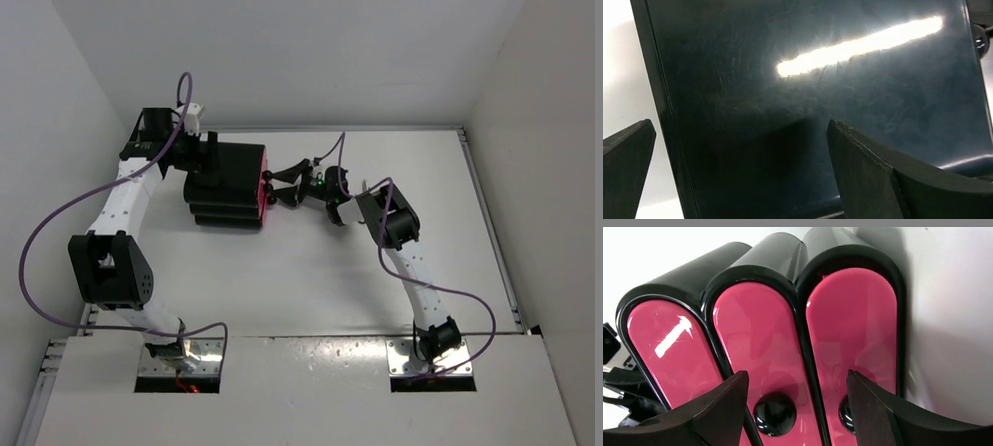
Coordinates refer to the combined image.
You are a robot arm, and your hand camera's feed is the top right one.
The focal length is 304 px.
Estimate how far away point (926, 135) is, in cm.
17.6
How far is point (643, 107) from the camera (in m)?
0.343
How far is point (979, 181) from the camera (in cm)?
7.3
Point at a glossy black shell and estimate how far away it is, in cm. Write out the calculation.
Location: (812, 74)
Edge pixels: (658, 113), (973, 37)
Size in pixels = √((973 - 658)² + (113 - 37)²) = 324 px
Actual size ≈ 18.6 cm
Depth = focal length × actual size / size in pixels = 304 × 18.6 / 324 = 17.5 cm
